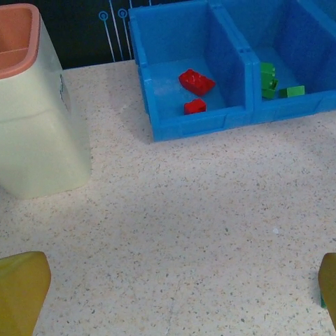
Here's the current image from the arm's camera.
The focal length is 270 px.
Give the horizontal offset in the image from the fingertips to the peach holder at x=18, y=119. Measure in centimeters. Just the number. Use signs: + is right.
-16.5
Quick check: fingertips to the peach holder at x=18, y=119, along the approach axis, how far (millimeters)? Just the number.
193
